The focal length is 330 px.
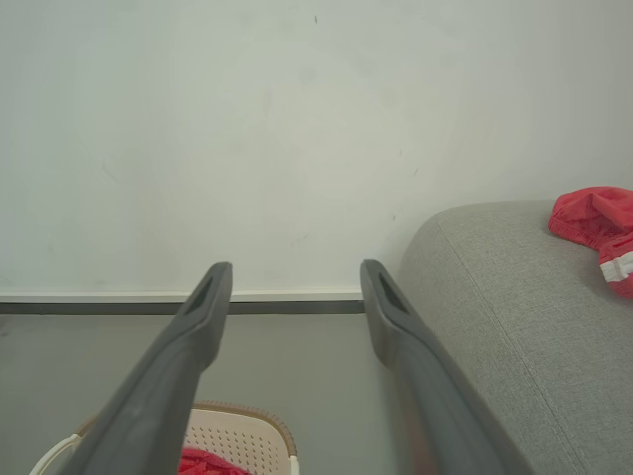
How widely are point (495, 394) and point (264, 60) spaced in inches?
21.84

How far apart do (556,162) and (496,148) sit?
12.0 centimetres

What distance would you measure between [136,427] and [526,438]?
289 mm

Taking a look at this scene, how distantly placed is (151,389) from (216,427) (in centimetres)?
45.9

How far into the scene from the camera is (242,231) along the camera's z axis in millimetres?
674

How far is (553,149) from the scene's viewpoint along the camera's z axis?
23.23 inches

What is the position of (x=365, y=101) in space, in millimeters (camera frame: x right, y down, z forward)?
(83, -229, 563)

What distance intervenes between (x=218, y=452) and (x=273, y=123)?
54.7cm

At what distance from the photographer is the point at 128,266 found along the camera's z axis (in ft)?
2.35

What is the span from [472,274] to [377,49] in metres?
0.38

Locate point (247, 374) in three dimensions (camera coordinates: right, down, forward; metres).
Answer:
(-0.140, 0.277, 0.629)

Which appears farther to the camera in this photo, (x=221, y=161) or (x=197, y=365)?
(x=221, y=161)

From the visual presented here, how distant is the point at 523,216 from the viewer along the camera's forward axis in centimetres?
43.9

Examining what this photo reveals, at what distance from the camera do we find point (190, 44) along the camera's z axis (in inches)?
20.78

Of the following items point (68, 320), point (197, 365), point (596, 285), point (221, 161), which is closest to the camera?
point (197, 365)

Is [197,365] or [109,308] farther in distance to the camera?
[109,308]

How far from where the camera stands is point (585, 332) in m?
0.27

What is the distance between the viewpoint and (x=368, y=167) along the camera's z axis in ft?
2.01

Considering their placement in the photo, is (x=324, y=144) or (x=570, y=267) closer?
(x=570, y=267)

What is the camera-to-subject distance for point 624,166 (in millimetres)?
596

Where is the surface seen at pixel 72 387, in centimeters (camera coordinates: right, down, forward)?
(-49.4, 30.2, 60.0)

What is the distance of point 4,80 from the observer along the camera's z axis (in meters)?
0.55

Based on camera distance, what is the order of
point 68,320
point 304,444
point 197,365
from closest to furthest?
point 197,365
point 304,444
point 68,320
